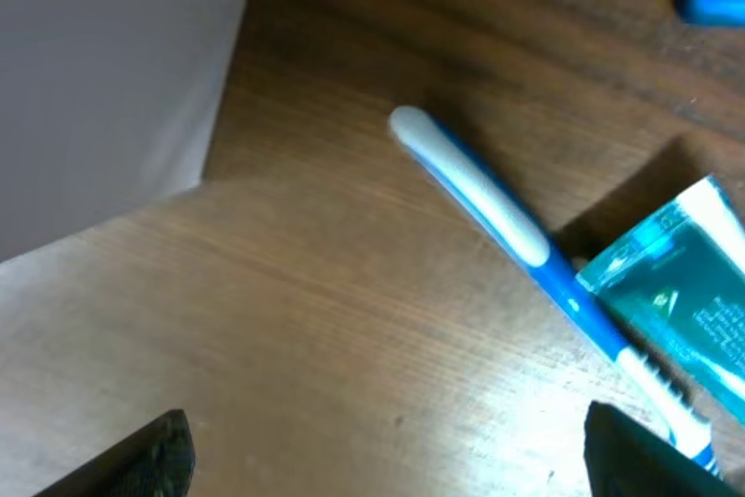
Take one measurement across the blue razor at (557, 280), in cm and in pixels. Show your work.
Physical size: about 12.7 cm
Edge pixels: (401, 107), (713, 453)
Size in the image = sqrt((713 - 401)^2 + (453 - 107)^2) = 466 px
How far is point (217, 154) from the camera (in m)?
0.128
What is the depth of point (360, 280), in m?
0.134
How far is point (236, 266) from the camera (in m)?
0.139
